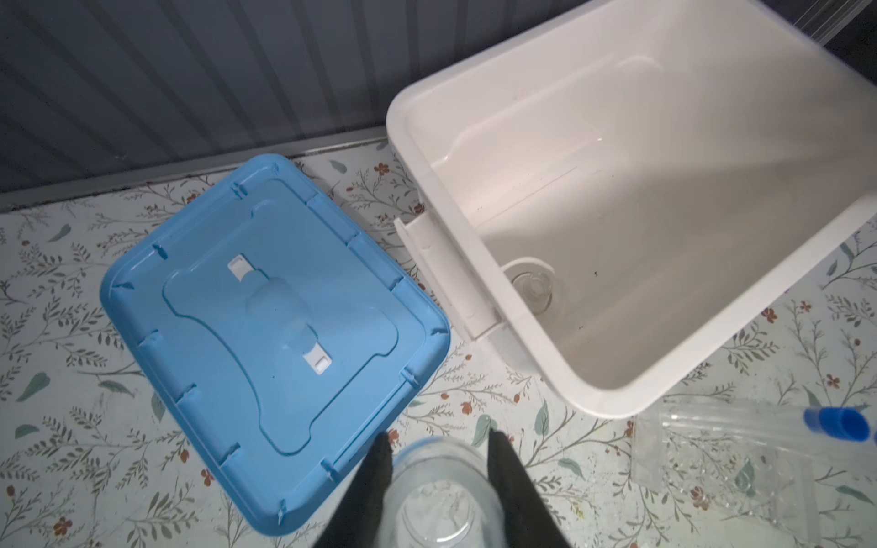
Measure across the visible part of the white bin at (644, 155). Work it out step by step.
Actual size ≈ 34.3 cm
Edges: (448, 313), (788, 25)
Apparent size = √((788 - 448)² + (313 - 25)²) = 446 px
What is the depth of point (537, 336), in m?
0.17
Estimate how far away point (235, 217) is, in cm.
37.3
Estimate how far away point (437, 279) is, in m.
0.21
